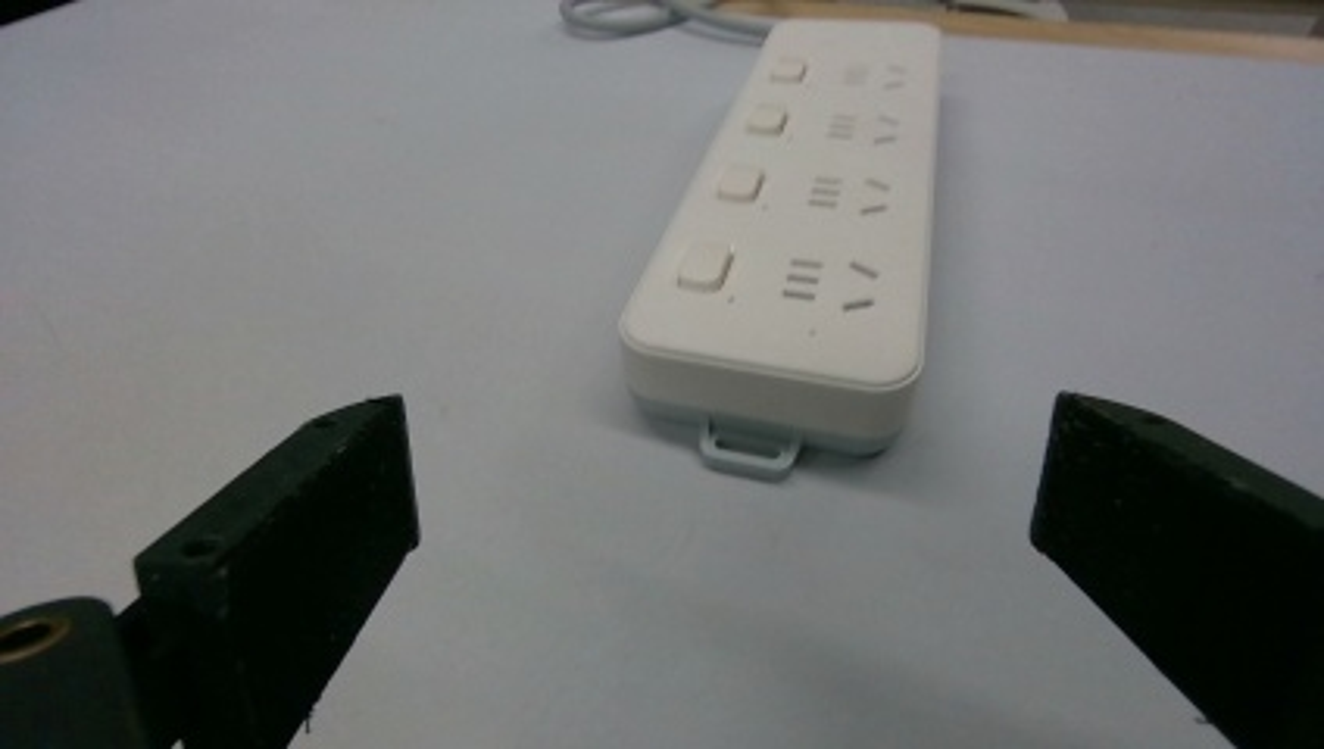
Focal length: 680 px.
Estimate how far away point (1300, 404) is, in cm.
16.7
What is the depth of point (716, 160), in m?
0.215
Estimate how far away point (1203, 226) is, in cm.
22.0
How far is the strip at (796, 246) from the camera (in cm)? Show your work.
Actual span ≈ 6.9 cm
Edges: (665, 239), (930, 255)
Apparent span = √((930 - 665)² + (255 - 239)²) = 265 px
Distance = focal length · actual span / apparent span = 680 · 6.9 / 265 = 17.7 cm
